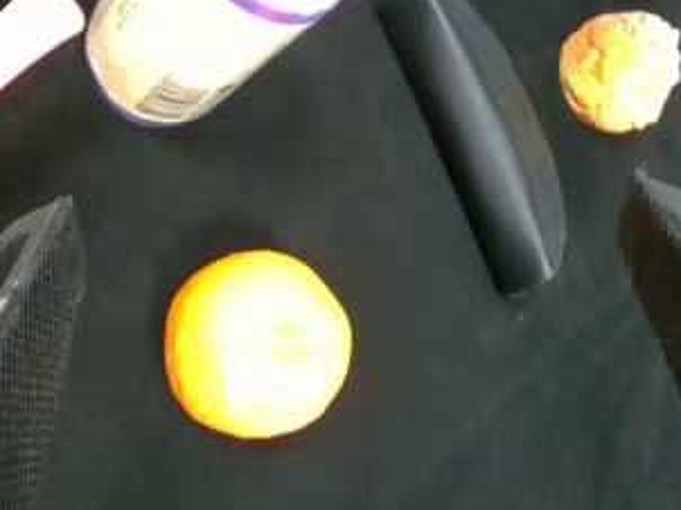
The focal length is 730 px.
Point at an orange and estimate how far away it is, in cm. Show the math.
Location: (258, 328)
Edges: (165, 345), (350, 345)
Apparent size = 350 − 165 = 185 px
True size ≈ 7.2 cm
Depth = focal length × true size / apparent size = 730 × 7.2 / 185 = 28.4 cm
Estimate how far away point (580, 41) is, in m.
0.464
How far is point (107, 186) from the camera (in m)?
0.298
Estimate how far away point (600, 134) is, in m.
0.482
